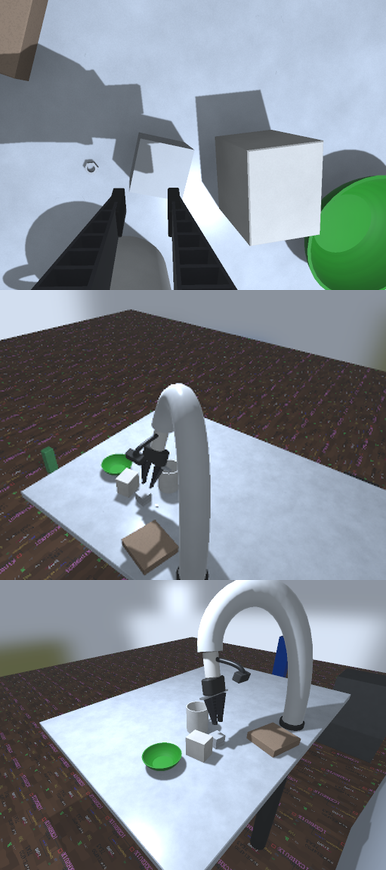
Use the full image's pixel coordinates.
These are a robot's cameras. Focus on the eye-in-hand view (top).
Input: To line the hand up with the box seen at x=270, y=184, how far left or right, and how far up or down (cm)? Digits only. Use signs: + is right and up.
Output: +7.9, +0.0
Input: Left or right: where is the bowl relative to the jaws?
Output: right
Input: Exercise: find the lateral displacement from the fingertips to the cube seen at x=160, y=166. Measure in cm. Digits only. Positive means right.
Output: +0.8
Input: Give the along-axis distance from the fingertip plane to the cube seen at x=160, y=166. Measure in cm. Digits only.
Output: 3.9
Input: Check the wrist cam and decide if the hand goes up or down to aim at the bowl.
Output: down
Input: Is the gap between the fingertips and the nut smaller than 20 centimetres?
Output: Yes
Input: how far do the fingers have to go forward to get to the box seen at x=270, y=184
Measure in cm. Digits only.
Output: 1.5
Input: How much farther forward along the gripper's axis is the bowl than the fingertips (cm)? Digits only.
Output: 7.2
